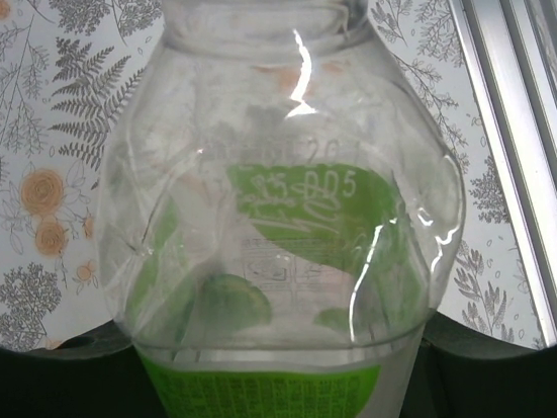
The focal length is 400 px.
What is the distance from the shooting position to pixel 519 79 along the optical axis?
31.7 cm

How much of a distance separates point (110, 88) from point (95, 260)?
0.15 meters

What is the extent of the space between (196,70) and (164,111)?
0.05m

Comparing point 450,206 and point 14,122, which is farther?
point 14,122

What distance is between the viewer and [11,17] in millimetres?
362

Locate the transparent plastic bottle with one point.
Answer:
[279, 230]

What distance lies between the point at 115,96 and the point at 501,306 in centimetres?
36.0

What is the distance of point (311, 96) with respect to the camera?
33.0 cm

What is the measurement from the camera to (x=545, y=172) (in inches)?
12.10

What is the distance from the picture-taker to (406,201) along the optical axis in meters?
0.31

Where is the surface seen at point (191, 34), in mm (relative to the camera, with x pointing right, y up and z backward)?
(-75, 150, -345)

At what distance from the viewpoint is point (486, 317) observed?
0.982 feet

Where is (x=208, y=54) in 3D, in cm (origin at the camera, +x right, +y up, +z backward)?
(-6.0, 13.3, -34.4)

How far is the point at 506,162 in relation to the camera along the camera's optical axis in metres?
0.31

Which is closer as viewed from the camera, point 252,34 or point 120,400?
point 120,400

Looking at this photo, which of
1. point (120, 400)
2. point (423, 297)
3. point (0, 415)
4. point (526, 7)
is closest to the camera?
point (0, 415)

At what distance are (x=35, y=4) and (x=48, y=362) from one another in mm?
419

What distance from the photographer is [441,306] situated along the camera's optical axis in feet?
0.99
